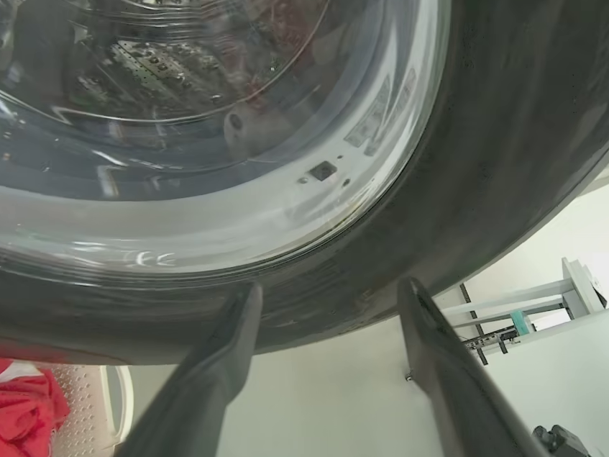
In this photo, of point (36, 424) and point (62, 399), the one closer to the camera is point (36, 424).
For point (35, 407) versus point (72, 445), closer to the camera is point (35, 407).
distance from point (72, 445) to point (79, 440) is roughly 0.01 m
